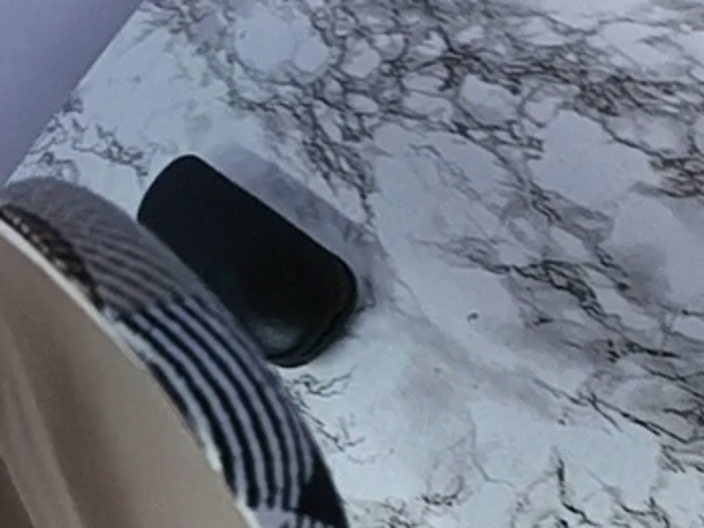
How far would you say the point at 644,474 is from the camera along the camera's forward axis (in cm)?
23.9

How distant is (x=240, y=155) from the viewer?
42.5 cm

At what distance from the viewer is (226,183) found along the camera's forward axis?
1.196 ft

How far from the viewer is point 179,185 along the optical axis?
384 mm

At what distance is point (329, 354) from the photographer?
0.332 metres

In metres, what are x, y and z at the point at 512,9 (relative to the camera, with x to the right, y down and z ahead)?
(0.090, -0.139, 0.362)

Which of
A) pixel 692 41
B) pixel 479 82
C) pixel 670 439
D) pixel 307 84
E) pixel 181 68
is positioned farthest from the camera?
pixel 181 68

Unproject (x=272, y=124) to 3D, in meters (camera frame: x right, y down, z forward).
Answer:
(-0.048, -0.085, 0.421)

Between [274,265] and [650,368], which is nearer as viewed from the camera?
[650,368]

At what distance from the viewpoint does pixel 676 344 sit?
252mm

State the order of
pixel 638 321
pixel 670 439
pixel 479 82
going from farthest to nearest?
1. pixel 479 82
2. pixel 638 321
3. pixel 670 439

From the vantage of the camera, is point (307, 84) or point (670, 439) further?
point (307, 84)

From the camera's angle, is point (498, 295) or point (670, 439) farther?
point (498, 295)

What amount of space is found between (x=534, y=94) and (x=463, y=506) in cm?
19.7

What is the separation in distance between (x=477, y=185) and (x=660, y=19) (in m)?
0.127

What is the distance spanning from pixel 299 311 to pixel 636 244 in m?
0.151

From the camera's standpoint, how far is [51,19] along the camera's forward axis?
0.590 metres

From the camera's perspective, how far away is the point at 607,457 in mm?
249

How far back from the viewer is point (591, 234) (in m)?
0.289

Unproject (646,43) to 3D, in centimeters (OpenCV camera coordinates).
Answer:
(14.5, -10.5, 31.0)

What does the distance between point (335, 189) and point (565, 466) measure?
0.622ft

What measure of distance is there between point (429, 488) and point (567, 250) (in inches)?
4.55

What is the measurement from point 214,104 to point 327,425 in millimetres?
246
